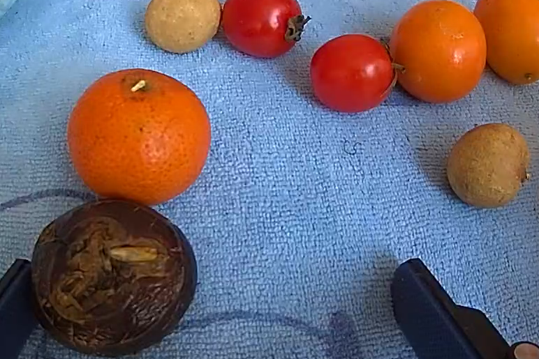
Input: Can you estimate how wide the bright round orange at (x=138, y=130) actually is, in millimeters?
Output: 38
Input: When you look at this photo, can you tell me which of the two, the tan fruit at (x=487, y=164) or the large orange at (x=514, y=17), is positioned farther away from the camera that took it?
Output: large orange
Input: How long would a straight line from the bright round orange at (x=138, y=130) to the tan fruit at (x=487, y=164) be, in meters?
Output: 0.098
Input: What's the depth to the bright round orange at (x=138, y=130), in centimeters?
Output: 10.4
